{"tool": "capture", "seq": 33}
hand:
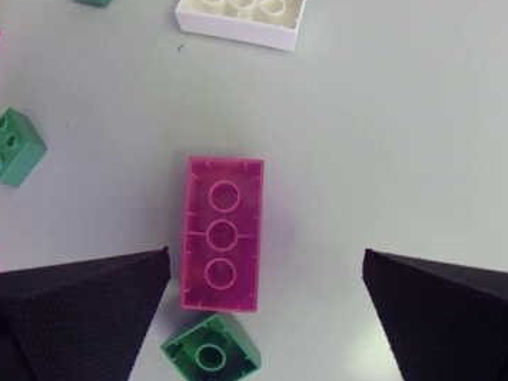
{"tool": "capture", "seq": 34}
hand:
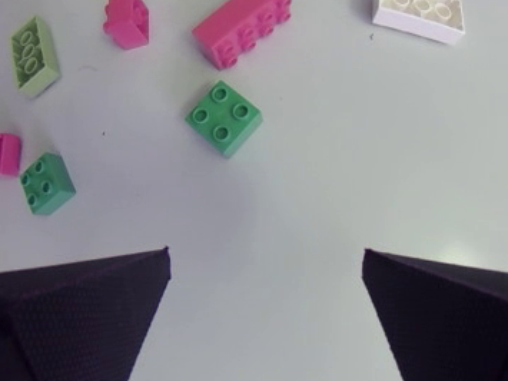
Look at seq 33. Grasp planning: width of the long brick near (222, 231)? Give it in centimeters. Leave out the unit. 3
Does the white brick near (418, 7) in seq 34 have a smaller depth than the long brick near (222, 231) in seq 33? No.
